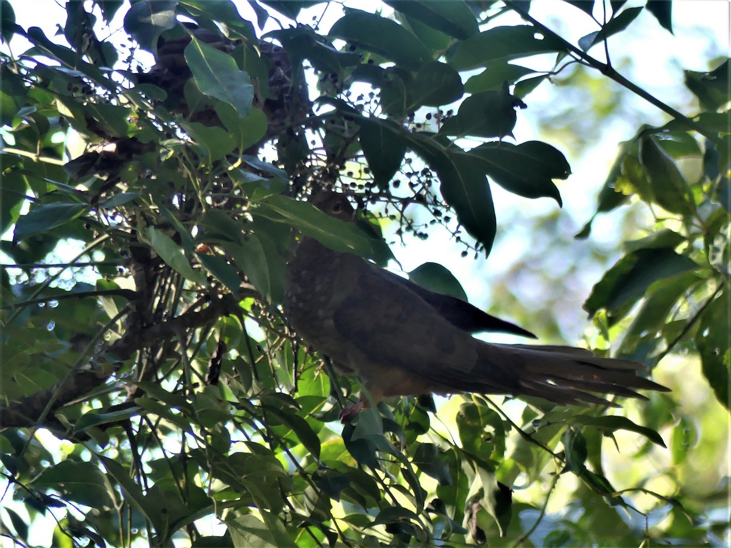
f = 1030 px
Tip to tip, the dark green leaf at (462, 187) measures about 3.8 in.
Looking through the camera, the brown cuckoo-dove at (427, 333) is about 35.2 in away.
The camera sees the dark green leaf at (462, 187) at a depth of 30.6 in.
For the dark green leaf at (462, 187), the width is 1.4 in.
